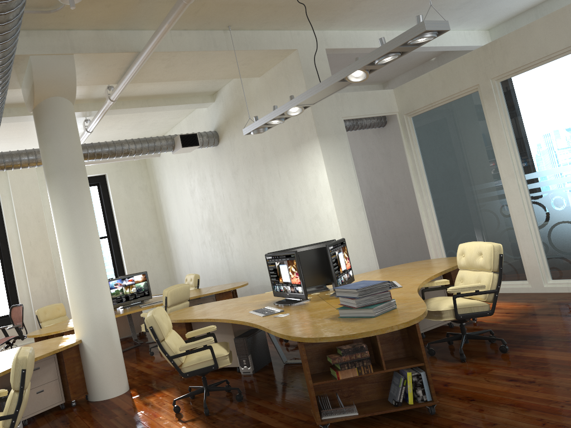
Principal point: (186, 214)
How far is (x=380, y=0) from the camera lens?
7053mm

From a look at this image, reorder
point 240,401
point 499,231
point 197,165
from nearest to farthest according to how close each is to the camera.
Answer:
point 240,401, point 499,231, point 197,165

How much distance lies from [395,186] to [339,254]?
25.0 feet

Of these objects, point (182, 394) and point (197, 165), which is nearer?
point (182, 394)

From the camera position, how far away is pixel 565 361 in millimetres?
4033

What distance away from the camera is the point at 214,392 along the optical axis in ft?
17.1

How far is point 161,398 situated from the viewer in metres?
5.39

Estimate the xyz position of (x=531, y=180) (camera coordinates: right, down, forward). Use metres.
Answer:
(4.56, -0.44, 6.53)

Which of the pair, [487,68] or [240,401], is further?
[487,68]

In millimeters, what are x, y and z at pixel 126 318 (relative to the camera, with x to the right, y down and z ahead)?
(-1219, 2130, 10072)

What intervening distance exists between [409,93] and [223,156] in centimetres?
353

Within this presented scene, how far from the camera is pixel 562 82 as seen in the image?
6038mm

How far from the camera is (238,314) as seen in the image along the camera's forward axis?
17.3 feet

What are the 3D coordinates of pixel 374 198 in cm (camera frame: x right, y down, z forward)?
(481, -39, 1266)

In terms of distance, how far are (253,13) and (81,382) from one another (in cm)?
522

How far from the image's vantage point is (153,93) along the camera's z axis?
9004 millimetres

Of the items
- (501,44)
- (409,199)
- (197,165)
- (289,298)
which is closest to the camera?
(289,298)

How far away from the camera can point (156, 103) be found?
9.35 m

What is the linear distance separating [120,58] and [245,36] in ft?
6.26

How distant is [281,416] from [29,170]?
31.7 feet

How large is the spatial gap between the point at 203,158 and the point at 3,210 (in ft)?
16.7

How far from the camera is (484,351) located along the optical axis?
471 cm

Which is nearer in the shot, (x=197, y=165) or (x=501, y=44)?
(x=501, y=44)
